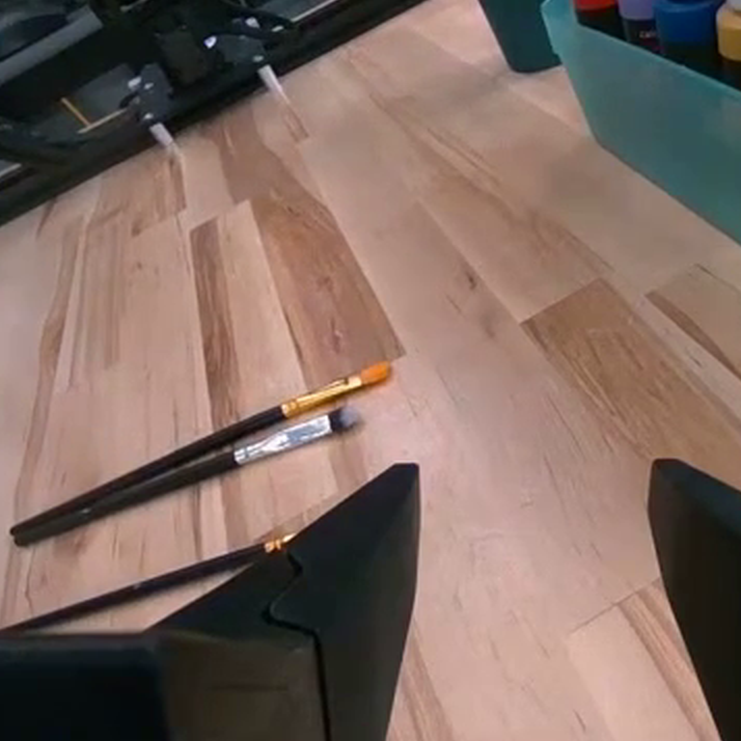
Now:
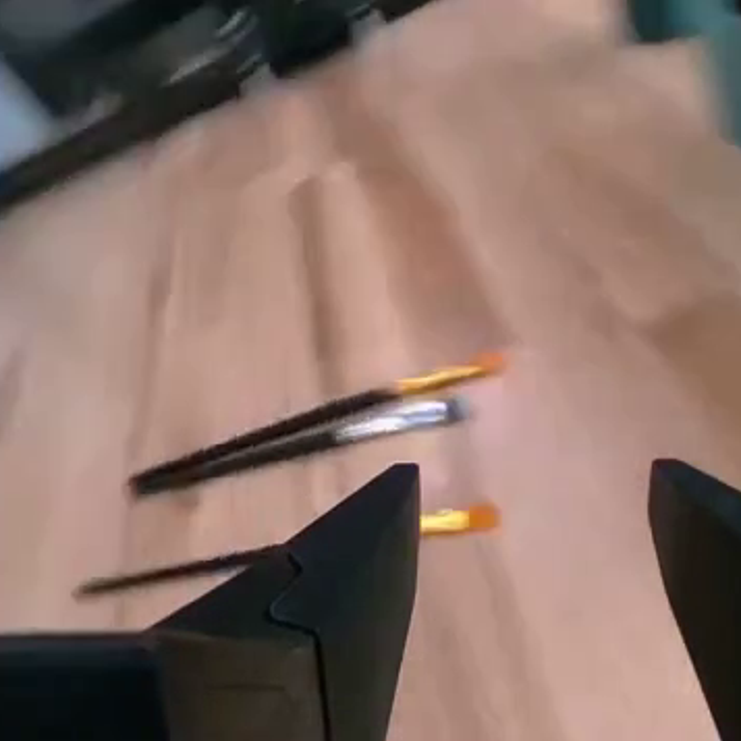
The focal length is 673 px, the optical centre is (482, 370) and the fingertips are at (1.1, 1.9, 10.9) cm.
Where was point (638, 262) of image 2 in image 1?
[518, 265]
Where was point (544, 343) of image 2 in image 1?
[430, 349]
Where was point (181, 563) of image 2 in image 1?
[67, 606]
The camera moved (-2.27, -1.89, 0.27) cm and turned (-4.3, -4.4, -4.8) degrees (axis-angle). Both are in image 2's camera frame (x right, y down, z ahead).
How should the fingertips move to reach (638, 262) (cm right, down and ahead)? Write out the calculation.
In image 1: (518, 265)
Lens distortion: small
Without the rotation = (518, 265) rotated by (4.3, 4.4, 4.8) degrees = (582, 217)
Disparity in x = 582 - 638 = -56 px
Pixels from centre = 582 - 482 = 100 px
Depth = (focal length × move right - pixels from centre × move ahead) / disparity = (673 × (-2.27) - 100 × 0.27) / (-56) = (-1527.71 - 27) / (-56) = -1554.71 / (-56) = 27.8 cm
Right of the camera = (x - centre x) × depth / focal length = (638 - 482) × 27.8 / 673 = 6.4 cm
Down from the camera = (y - centre y) × depth / focal length = (262 - 370) × 27.8 / 673 = -4.5 cm
From the fingertips = (right, down, depth) - fingertips = (6.4, -4.5, 27.8) - (1.1, 1.9, 10.9) = (5.3, -6.4, 16.9) cm
Is that point where the fingertips would close? no
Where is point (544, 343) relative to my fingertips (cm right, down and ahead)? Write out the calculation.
In image 1: (430, 349)
Lens distortion: small
Without the rotation = (430, 349) rotated by (4.3, 4.4, 4.8) degrees = (486, 296)
Disparity in x = 486 - 544 = -58 px
Pixels from centre = 486 - 482 = 4 px
Depth = (focal length × move right - pixels from centre × move ahead) / disparity = (673 × (-2.27) - 4 × 0.27) / (-58) = (-1527.71 - 1.08) / (-58) = -1528.79 / (-58) = 26.4 cm
Right of the camera = (x - centre x) × depth / focal length = (544 - 482) × 26.4 / 673 = 2.4 cm
Down from the camera = (y - centre y) × depth / focal length = (343 - 370) × 26.4 / 673 = -1.1 cm
From the fingertips = (right, down, depth) - fingertips = (2.4, -1.1, 26.4) - (1.1, 1.9, 10.9) = (1.3, -3.0, 15.5) cm
Is that point where the fingertips would close? no
